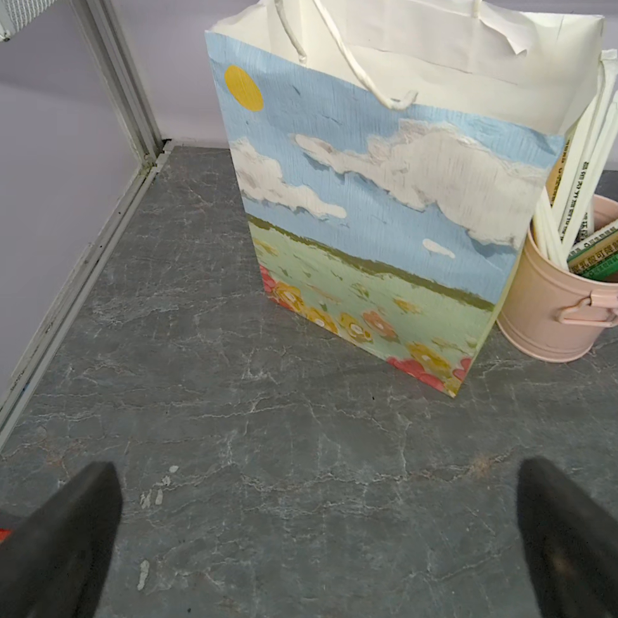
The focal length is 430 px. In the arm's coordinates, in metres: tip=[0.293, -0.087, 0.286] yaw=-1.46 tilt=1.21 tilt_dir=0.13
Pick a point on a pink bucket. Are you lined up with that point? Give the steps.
Pink bucket: at (560, 307)
Where the gripper would land if lowered vertically: (325, 610)
Offset right in the picture ≈ 0.197 m
Offset up in the picture ≈ 0.169 m
Picture right, in the arm's axes = (cos(yaw), sin(yaw)) = (cos(-1.46), sin(-1.46)) = (0.111, -0.994)
Picture up, in the arm's axes = (-sin(yaw), cos(yaw)) = (0.994, 0.111)
Move = offset right × picture right + offset up × picture up = 0.197 × (0.111, -0.994) + 0.169 × (0.994, 0.111) = (0.190, -0.177) m
New position = tip + move = (0.293, -0.087) + (0.190, -0.177) = (0.483, -0.264) m
Length of the move = √(0.190² + (-0.177)²) = 0.260 m
Lined up (within 0.02 m)? 0.260 ≥ 0.02, so no
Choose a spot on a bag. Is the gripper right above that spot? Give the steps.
Bag: at (399, 255)
Where the gripper would land if lowered vertically: (325, 610)
Offset right in the picture ≈ 0.059 m
Offset up in the picture ≈ 0.163 m
Picture right, in the arm's axes = (cos(yaw), sin(yaw)) = (cos(-1.46), sin(-1.46)) = (0.111, -0.994)
Picture up, in the arm's axes = (-sin(yaw), cos(yaw)) = (0.994, 0.111)
Move = offset right × picture right + offset up × picture up = 0.059 × (0.111, -0.994) + 0.163 × (0.994, 0.111) = (0.169, -0.041) m
New position = tip + move = (0.293, -0.087) + (0.169, -0.041) = (0.462, -0.128) m
Length of the move = √(0.169² + (-0.041)²) = 0.174 m
Lined up (within 0.02 m)? 0.174 ≥ 0.02, so no
